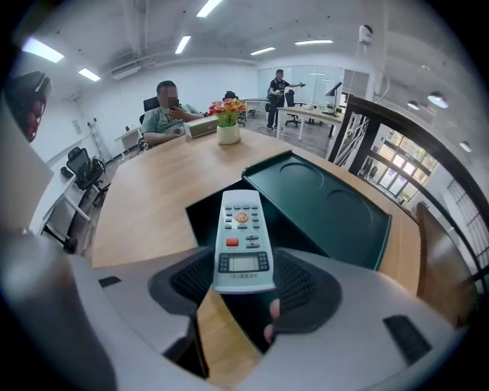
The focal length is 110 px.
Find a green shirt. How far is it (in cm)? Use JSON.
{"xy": [157, 121], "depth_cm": 79.4}
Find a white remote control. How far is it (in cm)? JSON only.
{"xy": [243, 258], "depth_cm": 9.4}
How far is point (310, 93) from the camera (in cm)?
332.4
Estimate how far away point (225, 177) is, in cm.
32.8
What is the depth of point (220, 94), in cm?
429.8
